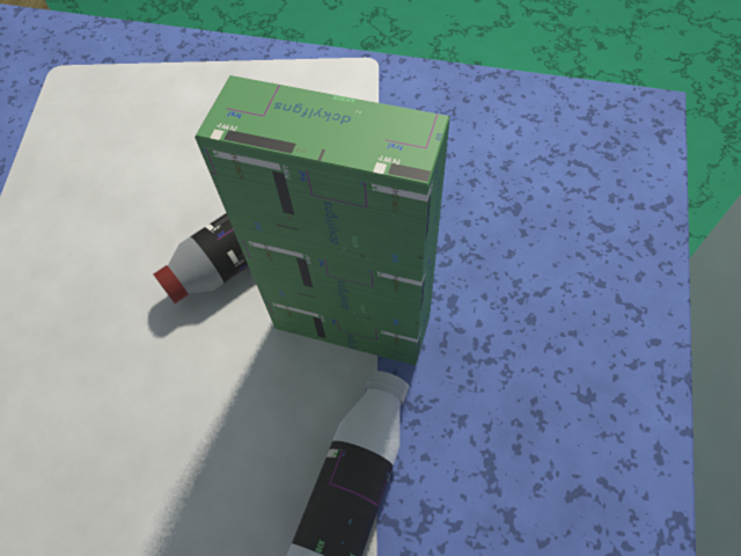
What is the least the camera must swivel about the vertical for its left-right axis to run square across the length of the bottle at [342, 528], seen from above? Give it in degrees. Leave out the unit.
24
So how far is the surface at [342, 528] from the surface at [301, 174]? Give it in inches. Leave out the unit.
8.8
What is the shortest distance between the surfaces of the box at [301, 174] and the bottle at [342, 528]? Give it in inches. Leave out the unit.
0.9
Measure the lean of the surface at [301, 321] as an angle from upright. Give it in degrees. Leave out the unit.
0
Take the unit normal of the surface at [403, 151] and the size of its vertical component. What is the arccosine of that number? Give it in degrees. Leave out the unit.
0
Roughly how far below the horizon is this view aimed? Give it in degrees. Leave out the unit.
60
